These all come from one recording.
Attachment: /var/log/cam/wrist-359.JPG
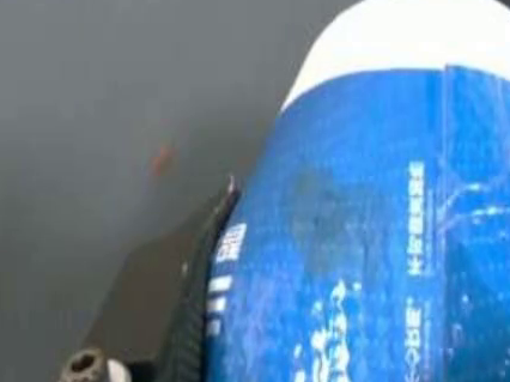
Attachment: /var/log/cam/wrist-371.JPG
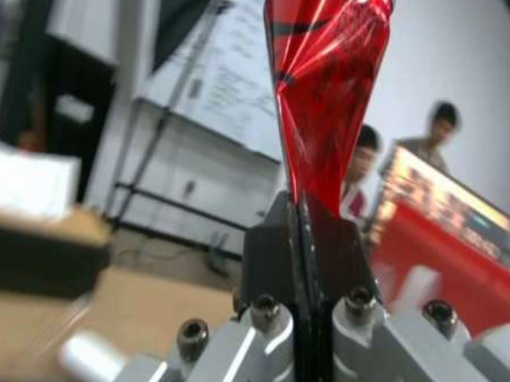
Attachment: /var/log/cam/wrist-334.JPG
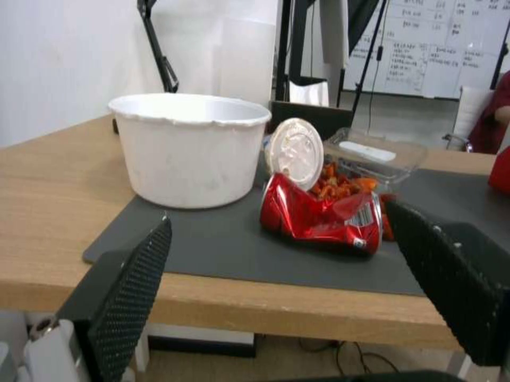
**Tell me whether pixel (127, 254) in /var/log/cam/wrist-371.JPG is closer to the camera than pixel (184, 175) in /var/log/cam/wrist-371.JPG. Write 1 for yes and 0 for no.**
1

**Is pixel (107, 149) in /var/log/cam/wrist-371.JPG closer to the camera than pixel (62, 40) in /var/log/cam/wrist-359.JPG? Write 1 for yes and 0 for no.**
0

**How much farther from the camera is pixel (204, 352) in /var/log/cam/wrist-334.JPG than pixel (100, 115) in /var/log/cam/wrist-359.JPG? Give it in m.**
0.952 m

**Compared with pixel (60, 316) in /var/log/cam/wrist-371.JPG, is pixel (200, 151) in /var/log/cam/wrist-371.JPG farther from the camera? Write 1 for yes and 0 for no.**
1

